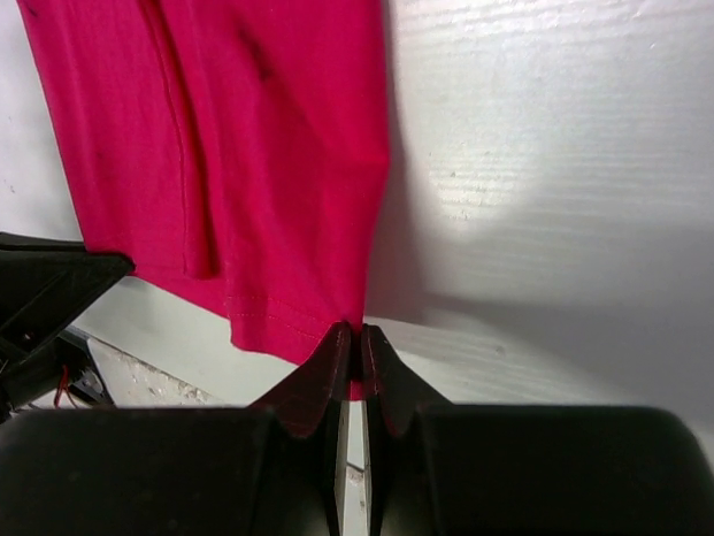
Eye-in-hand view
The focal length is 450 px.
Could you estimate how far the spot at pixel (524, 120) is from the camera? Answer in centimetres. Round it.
11 cm.
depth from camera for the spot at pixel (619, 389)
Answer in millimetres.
124 mm.
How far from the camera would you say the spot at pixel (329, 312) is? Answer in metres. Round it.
0.16 m.
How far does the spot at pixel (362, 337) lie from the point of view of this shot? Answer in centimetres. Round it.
13 cm.
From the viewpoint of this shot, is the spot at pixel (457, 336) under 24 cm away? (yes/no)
Yes.
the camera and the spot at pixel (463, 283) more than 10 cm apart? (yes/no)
Yes.
